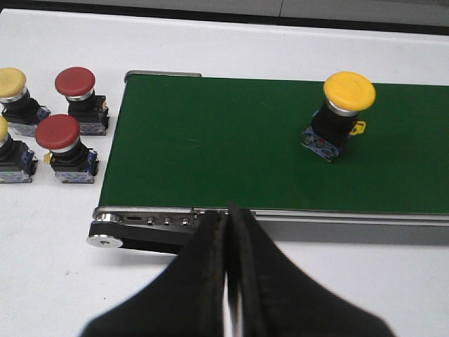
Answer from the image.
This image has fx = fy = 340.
Operator: Which direction, right or left, would a robot push the yellow button at column 348, row 89 to get it to the red button at column 75, row 81?
Robot: left
Operator: With the gripper camera view in mind, would the yellow button at column 348, row 89 be narrower than 2.2cm? Return a boolean.
Robot: false
